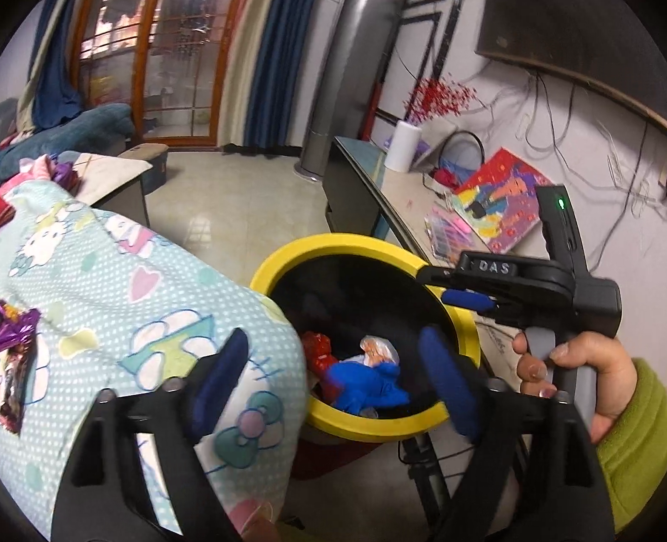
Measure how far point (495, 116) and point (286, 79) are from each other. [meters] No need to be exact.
1.46 m
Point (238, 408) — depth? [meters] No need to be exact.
It's about 0.12 m away.
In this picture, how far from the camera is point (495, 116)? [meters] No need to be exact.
Its depth is about 0.69 m.
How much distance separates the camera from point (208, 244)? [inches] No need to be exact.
Close to 41 in.
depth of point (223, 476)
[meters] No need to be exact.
The camera is 0.09 m from point (223, 476).
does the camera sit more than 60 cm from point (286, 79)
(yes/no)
yes
